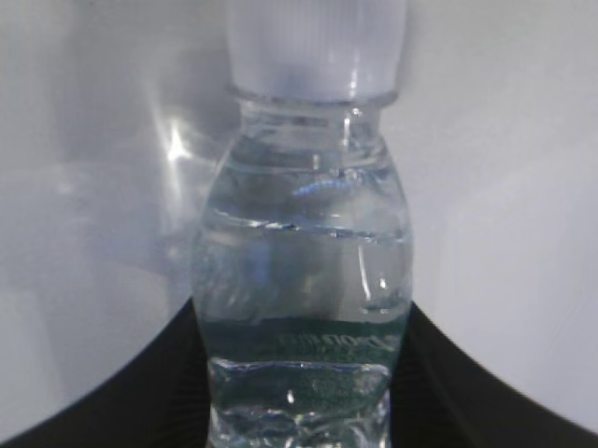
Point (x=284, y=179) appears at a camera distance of 5 inches.
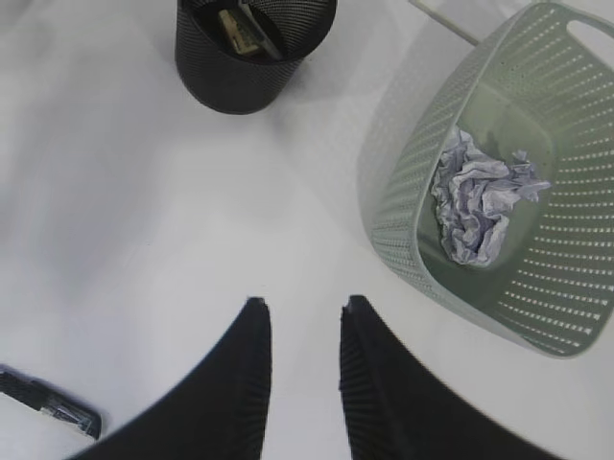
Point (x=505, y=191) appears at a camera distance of 13 inches.
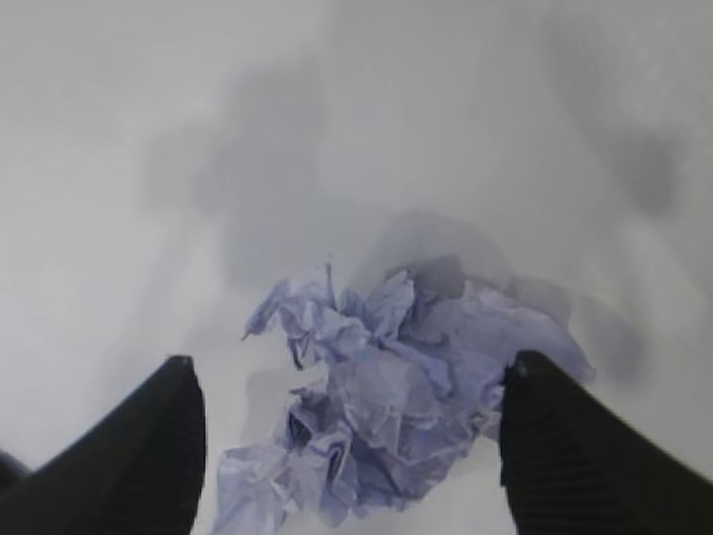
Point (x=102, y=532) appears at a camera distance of 3 inches.
